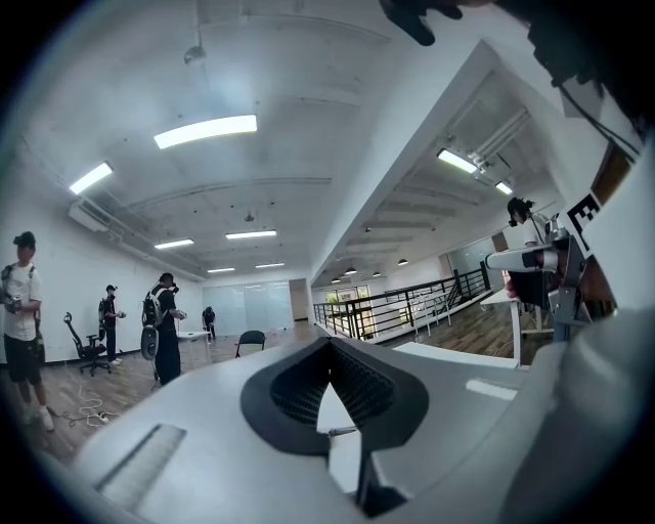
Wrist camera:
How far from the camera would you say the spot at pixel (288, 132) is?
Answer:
It's roughly 1810mm from the lens.
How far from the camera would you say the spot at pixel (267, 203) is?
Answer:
It's roughly 3436mm from the lens.
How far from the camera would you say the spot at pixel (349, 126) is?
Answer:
It's roughly 1830mm from the lens.
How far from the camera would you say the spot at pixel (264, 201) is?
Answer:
It's roughly 3341mm from the lens.
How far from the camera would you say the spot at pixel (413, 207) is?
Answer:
It's roughly 4453mm from the lens.
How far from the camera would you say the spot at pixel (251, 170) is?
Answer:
It's roughly 2348mm from the lens.
